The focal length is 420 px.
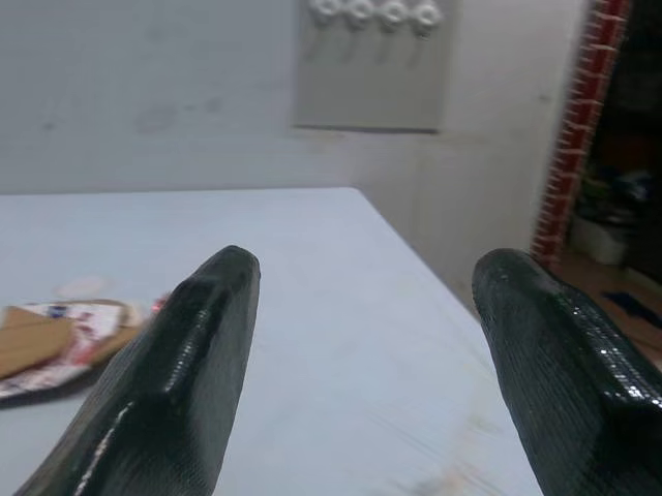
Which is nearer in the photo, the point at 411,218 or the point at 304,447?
the point at 304,447

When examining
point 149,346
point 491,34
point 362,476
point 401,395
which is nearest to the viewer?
point 149,346

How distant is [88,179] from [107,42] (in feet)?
0.910

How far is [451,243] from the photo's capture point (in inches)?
38.19

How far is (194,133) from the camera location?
0.860 m

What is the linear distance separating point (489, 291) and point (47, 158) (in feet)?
3.281

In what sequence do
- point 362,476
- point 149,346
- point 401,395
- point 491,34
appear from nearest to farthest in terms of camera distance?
point 149,346, point 362,476, point 401,395, point 491,34

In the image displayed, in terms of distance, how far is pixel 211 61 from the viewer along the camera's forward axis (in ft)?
2.738

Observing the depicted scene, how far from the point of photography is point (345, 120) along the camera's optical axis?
850 millimetres

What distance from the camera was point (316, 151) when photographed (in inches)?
34.16

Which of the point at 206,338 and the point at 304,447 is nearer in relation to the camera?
the point at 206,338

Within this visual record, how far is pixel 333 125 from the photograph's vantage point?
85.3cm

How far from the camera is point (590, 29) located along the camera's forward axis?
2.688 ft

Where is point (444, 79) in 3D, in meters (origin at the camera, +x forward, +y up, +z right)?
(0.835, 0.335, 0.241)

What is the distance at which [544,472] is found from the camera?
0.233 ft

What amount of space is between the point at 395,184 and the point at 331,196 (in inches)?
6.22

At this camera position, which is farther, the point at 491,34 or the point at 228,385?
the point at 491,34

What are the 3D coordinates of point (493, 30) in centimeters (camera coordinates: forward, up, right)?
(81.6, 42.5, 33.5)

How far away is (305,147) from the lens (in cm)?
86.5

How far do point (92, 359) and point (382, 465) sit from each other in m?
0.220

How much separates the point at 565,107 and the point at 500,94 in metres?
0.143

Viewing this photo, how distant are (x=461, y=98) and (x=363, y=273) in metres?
0.542

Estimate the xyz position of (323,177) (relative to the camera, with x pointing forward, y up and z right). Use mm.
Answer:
(885, 143, -4)
